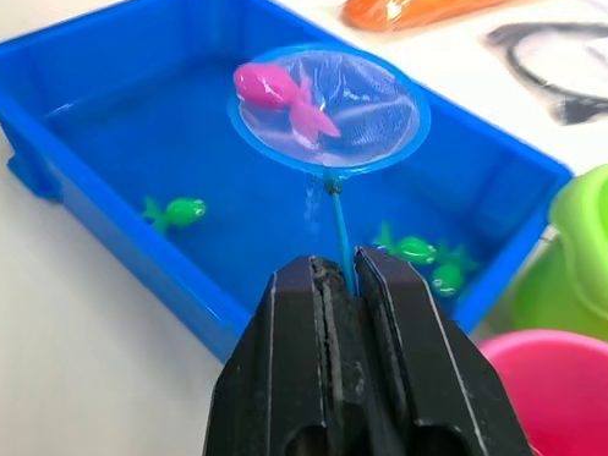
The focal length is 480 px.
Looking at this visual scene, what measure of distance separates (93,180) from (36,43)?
12.1 cm

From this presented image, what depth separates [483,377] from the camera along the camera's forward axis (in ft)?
0.199

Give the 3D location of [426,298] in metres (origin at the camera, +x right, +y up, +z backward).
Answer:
(0.018, -0.010, -0.070)

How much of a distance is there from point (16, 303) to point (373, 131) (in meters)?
0.207

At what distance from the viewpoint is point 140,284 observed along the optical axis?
0.866ft

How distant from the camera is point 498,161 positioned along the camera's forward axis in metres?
0.268

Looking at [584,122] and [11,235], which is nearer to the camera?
[11,235]

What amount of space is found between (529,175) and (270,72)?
0.154 meters

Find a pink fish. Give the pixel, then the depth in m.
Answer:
[278,94], 0.186 m

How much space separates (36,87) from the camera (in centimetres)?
30.4

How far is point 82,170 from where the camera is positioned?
23.3cm

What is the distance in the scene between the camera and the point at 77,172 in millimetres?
232

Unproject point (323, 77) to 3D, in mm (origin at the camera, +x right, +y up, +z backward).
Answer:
(8, 60, -190)

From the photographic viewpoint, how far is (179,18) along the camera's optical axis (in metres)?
0.349

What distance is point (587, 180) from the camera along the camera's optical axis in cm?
21.3

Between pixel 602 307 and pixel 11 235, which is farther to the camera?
pixel 11 235

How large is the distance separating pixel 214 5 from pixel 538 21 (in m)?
0.365

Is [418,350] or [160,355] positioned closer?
[418,350]
